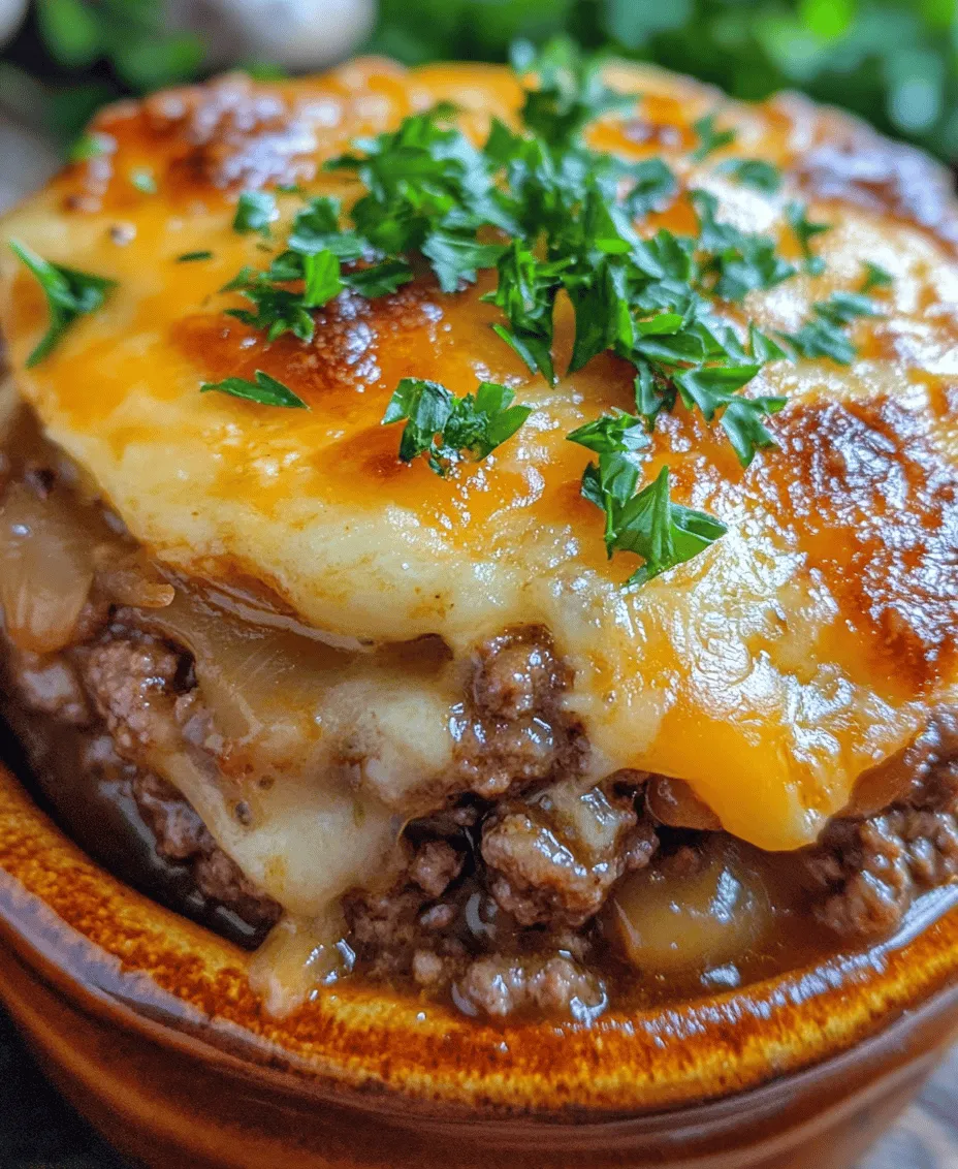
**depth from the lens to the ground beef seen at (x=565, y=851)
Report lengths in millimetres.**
202 millimetres

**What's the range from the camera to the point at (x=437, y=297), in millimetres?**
224 millimetres

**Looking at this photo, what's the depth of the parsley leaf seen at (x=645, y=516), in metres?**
0.199 metres

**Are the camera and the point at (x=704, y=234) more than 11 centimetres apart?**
yes

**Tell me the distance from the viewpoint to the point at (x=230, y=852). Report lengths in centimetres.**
20.5 centimetres

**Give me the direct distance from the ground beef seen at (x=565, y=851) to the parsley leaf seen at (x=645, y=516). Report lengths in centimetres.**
3.7 centimetres

